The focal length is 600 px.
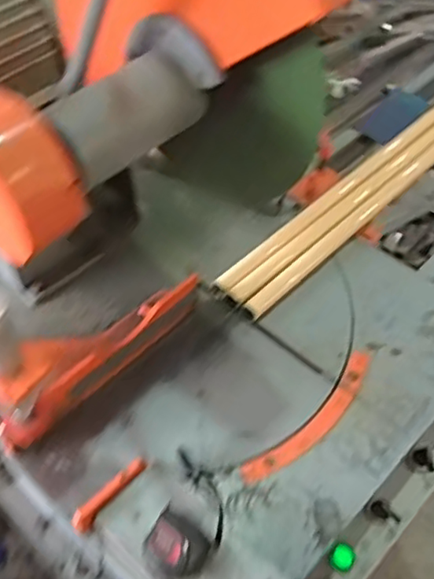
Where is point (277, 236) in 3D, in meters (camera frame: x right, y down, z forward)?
(0.095, -0.083, 0.965)

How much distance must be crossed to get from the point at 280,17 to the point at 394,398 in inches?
19.88

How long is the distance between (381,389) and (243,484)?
0.23 metres

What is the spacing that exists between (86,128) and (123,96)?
60 millimetres

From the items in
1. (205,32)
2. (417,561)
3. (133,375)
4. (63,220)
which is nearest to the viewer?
(63,220)

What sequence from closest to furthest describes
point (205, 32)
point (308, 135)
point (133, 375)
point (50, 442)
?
point (205, 32)
point (308, 135)
point (50, 442)
point (133, 375)

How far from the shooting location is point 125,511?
657 mm

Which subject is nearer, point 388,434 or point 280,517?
point 280,517

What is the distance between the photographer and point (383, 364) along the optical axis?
2.786ft

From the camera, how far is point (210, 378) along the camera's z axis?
0.82 meters

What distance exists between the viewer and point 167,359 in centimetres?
83.1

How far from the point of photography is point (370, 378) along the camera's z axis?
82.3cm

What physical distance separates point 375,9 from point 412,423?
2036 mm

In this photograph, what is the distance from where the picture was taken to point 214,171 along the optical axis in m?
0.74

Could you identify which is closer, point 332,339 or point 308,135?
point 308,135

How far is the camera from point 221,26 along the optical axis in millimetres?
565

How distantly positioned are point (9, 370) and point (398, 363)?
0.55m

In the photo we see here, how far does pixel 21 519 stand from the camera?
2.417ft

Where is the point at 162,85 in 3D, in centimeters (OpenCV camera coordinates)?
(-5.5, -20.1, 59.9)

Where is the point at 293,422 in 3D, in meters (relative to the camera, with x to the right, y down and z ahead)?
(0.099, 0.174, 0.785)

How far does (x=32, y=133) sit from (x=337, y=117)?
5.949ft

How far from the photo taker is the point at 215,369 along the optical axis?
2.721ft

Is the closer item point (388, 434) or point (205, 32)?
point (205, 32)
